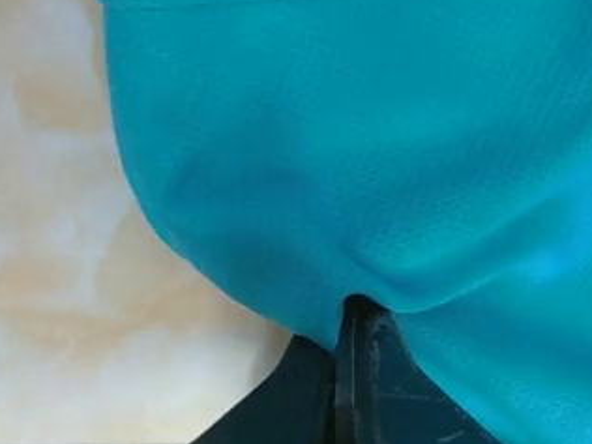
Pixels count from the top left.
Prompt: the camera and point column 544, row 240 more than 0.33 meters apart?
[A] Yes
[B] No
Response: B

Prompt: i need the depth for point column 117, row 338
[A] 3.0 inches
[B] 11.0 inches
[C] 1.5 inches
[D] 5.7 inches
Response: D

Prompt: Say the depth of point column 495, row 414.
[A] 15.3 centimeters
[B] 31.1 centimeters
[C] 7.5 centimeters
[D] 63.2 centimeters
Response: A

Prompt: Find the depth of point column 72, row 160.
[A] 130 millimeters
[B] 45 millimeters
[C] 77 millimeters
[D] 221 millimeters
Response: A

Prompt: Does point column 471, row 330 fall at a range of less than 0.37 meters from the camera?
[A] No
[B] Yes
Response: B

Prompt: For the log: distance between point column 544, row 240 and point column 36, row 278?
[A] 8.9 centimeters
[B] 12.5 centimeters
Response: A

